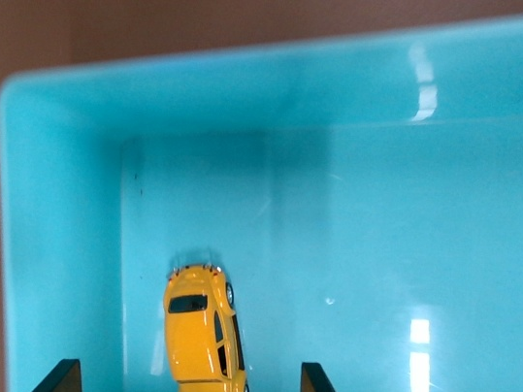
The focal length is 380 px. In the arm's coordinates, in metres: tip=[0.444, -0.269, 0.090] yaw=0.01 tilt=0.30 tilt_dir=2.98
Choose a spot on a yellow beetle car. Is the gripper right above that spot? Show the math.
Yellow beetle car: pixel (202, 334)
Going straight down, the gripper lands at: (243, 312)
Gap right in the image ~ -0.019 m
Gap up in the image ~ -0.006 m
Image right, in the arm's axes = (cos(yaw), sin(yaw)) = (cos(0.01), sin(0.01)) = (1.000, 0.010)
Image up, in the arm's axes = (-sin(yaw), cos(yaw)) = (-0.010, 1.000)
Move = gap right * image right + gap up * image up = -0.019 * (1.000, 0.010) + (-0.006) * (-0.010, 1.000) = (-0.019, -0.006) m
Goal = tip + move = (0.444, -0.269) + (-0.019, -0.006) = (0.425, -0.275) m
Distance to move = sqrt((-0.019)**2 + (-0.006)**2) = 0.01992 m
Lined up (within 0.02 m)? 0.01992 < 0.02, so yes
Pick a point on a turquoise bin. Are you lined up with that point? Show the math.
Turquoise bin: pixel (346, 174)
Going straight down, the gripper lands at: (243, 312)
Gap right in the image ~ 0.067 m
Gap up in the image ~ 0.091 m
Image right, in the arm's axes = (cos(yaw), sin(yaw)) = (cos(0.01), sin(0.01)) = (1.000, 0.010)
Image up, in the arm's axes = (-sin(yaw), cos(yaw)) = (-0.010, 1.000)
Move = gap right * image right + gap up * image up = 0.067 * (1.000, 0.010) + 0.091 * (-0.010, 1.000) = (0.066, 0.092) m
Goal = tip + move = (0.444, -0.269) + (0.066, 0.092) = (0.510, -0.177) m
Distance to move = sqrt(0.066**2 + 0.092**2) = 0.113 m
Lined up (within 0.02 m)? 0.113 >= 0.02, so no
